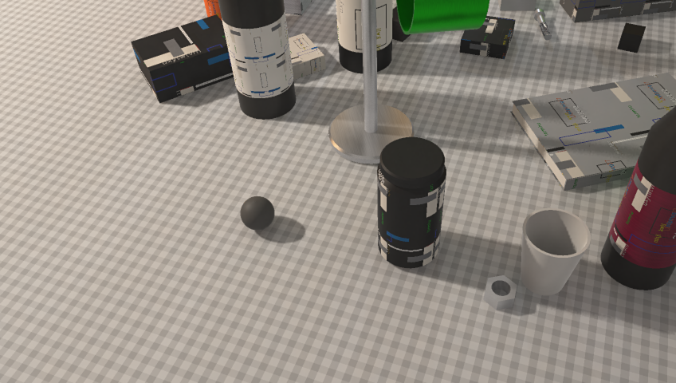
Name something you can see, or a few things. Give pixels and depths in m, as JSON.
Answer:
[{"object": "nut", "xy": [498, 299], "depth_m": 0.674}, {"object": "jar", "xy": [410, 201], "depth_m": 0.643}]

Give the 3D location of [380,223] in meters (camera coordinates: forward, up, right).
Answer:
(0.701, -0.036, 0.048)

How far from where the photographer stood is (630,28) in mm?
1005

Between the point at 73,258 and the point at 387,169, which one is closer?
the point at 387,169

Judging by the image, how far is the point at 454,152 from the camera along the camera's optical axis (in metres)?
0.868

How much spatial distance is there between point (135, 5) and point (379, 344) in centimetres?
87.4

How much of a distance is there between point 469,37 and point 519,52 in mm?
88

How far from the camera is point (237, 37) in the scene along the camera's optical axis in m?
0.845

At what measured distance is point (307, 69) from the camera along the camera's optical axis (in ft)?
3.302

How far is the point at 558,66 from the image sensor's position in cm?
99.6

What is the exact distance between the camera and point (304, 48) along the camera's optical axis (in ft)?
3.355

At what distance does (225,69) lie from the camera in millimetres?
1004

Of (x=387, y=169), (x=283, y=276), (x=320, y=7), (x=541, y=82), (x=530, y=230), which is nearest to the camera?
(x=387, y=169)

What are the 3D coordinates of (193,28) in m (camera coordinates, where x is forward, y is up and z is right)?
(1.022, 0.268, -0.238)

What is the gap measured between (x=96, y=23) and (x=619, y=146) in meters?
0.934

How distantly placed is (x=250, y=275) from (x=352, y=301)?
0.417ft

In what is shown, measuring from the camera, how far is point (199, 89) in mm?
1004

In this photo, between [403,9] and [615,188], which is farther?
[615,188]
